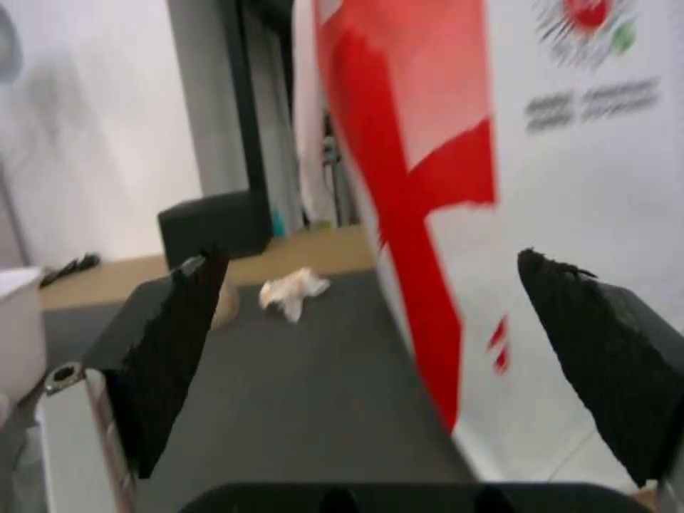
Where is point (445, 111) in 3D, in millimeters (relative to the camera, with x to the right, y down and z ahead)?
(51, -55, 173)

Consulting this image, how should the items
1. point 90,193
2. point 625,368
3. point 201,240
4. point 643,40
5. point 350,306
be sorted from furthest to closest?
point 90,193 → point 201,240 → point 350,306 → point 643,40 → point 625,368

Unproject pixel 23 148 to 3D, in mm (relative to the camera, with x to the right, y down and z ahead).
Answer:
(-828, -211, 882)

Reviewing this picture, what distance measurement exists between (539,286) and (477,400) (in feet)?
0.315

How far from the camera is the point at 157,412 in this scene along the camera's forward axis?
0.081 metres

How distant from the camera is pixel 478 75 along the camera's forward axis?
0.163 m

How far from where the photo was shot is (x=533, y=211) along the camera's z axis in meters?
0.165

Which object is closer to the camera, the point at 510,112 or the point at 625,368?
the point at 625,368

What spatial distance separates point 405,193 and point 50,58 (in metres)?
1.023

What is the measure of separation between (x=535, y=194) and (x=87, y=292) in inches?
31.95

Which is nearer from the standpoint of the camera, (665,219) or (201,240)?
(665,219)

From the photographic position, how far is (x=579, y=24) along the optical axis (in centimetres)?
15.4

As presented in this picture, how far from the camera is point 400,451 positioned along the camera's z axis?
25.6 centimetres

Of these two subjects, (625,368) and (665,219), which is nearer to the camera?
(625,368)

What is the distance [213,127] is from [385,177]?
0.824 m

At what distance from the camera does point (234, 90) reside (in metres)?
0.906

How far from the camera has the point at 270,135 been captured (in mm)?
1280

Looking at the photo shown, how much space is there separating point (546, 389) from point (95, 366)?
189mm

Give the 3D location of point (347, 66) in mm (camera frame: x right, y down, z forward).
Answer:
(2, -86, 207)

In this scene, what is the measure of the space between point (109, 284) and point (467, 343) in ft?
2.556

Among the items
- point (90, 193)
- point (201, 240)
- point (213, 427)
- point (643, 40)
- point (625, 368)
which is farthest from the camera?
point (90, 193)

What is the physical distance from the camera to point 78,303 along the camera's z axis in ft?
2.127

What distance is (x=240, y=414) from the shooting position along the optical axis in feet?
1.026
